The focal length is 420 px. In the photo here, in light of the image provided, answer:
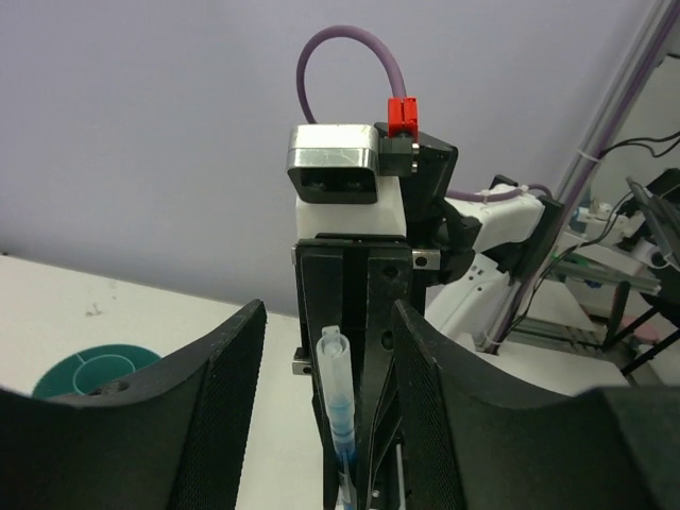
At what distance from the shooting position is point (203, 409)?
8.4 cm

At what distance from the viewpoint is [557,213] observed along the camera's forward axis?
0.490 metres

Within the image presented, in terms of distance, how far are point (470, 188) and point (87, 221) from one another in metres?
0.715

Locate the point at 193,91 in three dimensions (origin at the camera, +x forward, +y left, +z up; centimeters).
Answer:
(66.0, 24.5, 26.7)

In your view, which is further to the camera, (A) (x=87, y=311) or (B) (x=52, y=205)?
(B) (x=52, y=205)

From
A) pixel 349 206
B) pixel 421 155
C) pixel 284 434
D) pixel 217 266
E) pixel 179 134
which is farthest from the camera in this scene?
pixel 217 266

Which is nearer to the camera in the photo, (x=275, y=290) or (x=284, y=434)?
(x=284, y=434)

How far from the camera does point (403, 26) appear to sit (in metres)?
0.598

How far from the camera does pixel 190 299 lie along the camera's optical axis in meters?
0.789

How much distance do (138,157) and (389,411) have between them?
67.9 cm

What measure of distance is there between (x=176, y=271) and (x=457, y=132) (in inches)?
23.35

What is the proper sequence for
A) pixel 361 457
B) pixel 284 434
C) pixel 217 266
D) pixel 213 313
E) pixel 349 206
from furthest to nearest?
pixel 217 266 > pixel 213 313 > pixel 284 434 > pixel 349 206 > pixel 361 457

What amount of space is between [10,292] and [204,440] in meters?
0.819

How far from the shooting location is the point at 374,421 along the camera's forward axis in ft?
0.651

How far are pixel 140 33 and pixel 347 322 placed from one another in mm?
635

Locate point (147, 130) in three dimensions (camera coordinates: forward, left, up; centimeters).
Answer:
(69.4, 33.7, 21.6)

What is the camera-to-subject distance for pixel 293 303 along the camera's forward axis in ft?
2.815

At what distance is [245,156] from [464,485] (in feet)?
2.298

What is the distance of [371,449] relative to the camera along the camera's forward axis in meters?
0.194

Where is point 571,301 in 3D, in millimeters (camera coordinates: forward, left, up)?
(1124, -613, -117)

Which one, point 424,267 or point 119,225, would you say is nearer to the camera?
point 424,267

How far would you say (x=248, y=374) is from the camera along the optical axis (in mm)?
117

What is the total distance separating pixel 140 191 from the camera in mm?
750
